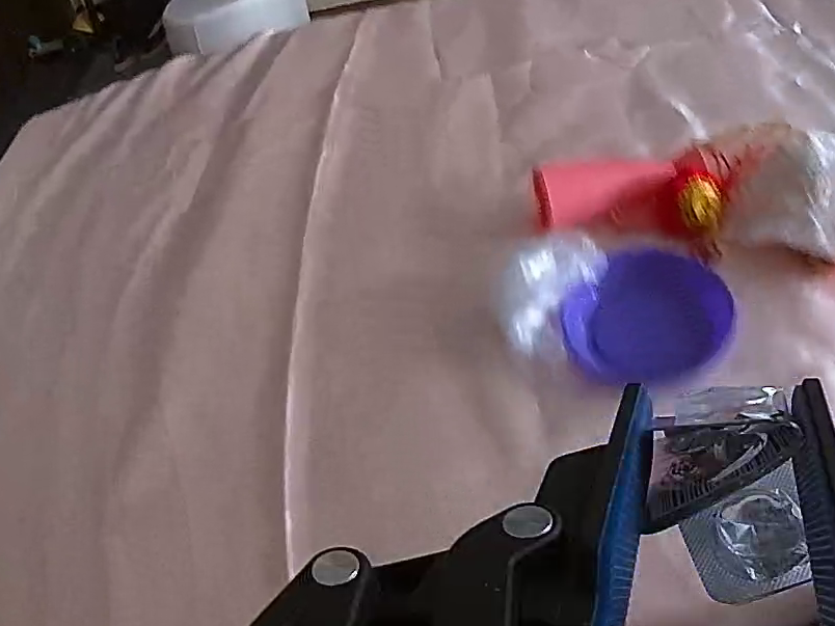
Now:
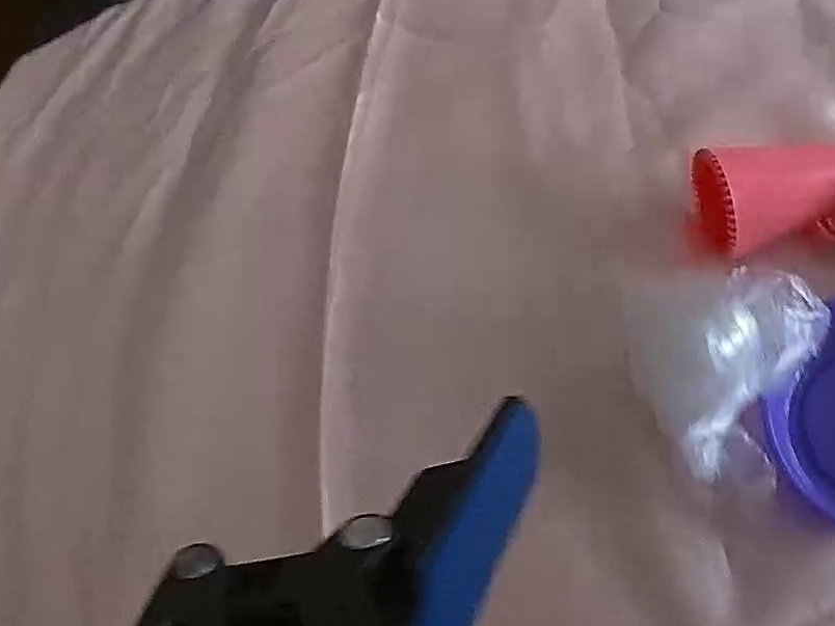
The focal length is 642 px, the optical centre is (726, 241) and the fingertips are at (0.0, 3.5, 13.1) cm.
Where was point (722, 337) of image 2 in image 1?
[532, 267]
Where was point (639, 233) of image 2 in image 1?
[502, 228]
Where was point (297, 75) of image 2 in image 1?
[277, 139]
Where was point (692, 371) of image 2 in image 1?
[514, 289]
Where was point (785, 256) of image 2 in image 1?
[593, 235]
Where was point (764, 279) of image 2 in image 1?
[566, 237]
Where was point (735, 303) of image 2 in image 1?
[544, 249]
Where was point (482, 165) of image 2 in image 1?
[401, 195]
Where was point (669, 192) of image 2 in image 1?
[523, 203]
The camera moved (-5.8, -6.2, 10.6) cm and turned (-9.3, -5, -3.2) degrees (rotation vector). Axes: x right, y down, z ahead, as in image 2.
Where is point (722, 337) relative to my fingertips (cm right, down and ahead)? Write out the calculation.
Match in image 1: (532, 267)
Lens distortion: small
Corrected for the turn = (532, 267) rotated by (9.3, 5, 3.2) degrees = (592, 154)
Shift in y = 154 − 337 = -183 px
Pixels from centre = 154 − 241 = -87 px
Depth = (focal length × move down − pixels from centre × move ahead) / shift = (642 × (-6.2) − (-87) × 10.6) / (-183) = (-3980.4 − (-922.2)) / (-183) = -3058.2 / (-183) = 16.7 cm
Right of the camera = (x − centre x) × depth / focal length = (722 − 726) × 16.7 / 642 = -0.1 cm
Down from the camera = (y − centre y) × depth / focal length = (337 − 241) × 16.7 / 642 = 2.5 cm
Offset = (right, down, depth) − fingertips = (-0.1, 2.5, 16.7) − (0.0, 3.5, 13.1) = (-0.1, -1.0, 3.6) cm
Would the fingertips close on that exact spot? no
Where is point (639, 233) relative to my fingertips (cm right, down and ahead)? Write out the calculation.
Match in image 1: (502, 228)
Lens distortion: small
Corrected for the turn = (502, 228) rotated by (9.3, 5, 3.2) degrees = (564, 113)
Shift in y = 113 − 233 = -120 px
Pixels from centre = 113 − 241 = -128 px
Depth = (focal length × move down − pixels from centre × move ahead) / shift = (642 × (-6.2) − (-128) × 10.6) / (-120) = (-3980.4 − (-1356.8)) / (-120) = -2623.6 / (-120) = 21.9 cm
Right of the camera = (x − centre x) × depth / focal length = (639 − 726) × 21.9 / 642 = -3.0 cm
Down from the camera = (y − centre y) × depth / focal length = (233 − 241) × 21.9 / 642 = -0.3 cm
Offset = (right, down, depth) − fingertips = (-3.0, -0.3, 21.9) − (0.0, 3.5, 13.1) = (-3.0, -3.8, 8.8) cm
Would the fingertips close on that exact spot? no
